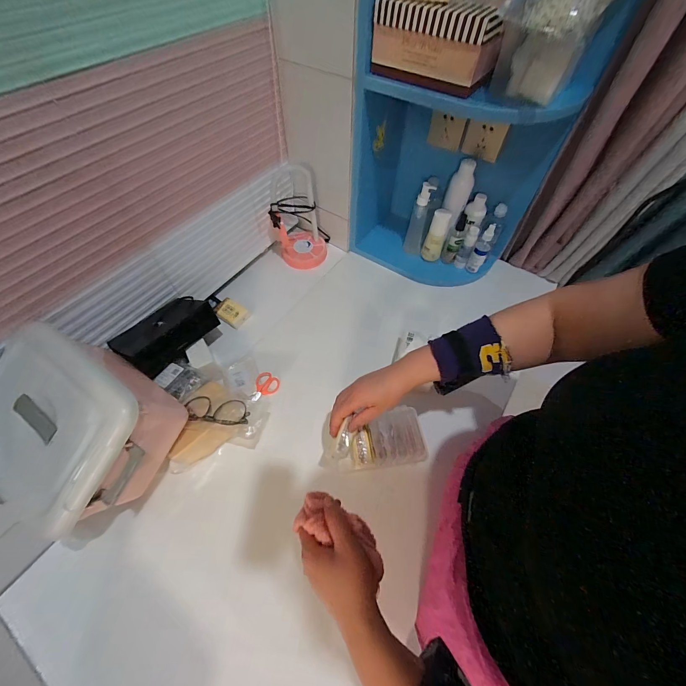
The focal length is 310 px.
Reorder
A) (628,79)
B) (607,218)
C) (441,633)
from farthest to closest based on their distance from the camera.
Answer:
(607,218)
(628,79)
(441,633)

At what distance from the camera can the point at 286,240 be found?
0.843 metres

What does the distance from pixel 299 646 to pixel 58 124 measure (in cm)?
84.9

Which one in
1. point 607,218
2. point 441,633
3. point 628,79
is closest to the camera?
point 441,633

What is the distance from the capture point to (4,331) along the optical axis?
0.488 metres

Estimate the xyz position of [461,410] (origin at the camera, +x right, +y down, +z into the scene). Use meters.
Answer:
(0.251, 0.143, 0.646)

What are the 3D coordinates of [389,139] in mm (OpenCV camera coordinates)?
(105, -459, 687)

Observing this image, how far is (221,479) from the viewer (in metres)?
0.581

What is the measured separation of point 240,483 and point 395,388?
36.9 cm

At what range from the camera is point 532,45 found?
429 mm

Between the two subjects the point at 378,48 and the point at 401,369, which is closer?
the point at 401,369

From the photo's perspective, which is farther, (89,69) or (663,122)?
(663,122)

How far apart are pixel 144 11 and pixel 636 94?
75.4cm

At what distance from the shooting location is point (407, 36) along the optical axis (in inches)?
19.08

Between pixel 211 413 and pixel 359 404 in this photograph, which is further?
pixel 211 413

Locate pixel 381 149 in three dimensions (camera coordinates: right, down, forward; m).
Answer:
(0.089, -0.450, 0.711)

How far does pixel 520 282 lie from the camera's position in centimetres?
86.8

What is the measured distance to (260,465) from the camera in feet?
1.967

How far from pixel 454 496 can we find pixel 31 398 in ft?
2.063

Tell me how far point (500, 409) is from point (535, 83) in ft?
1.880

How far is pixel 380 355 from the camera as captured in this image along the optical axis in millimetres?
754

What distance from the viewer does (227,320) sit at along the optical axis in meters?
0.746

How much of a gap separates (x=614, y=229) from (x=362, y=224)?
1.844 ft
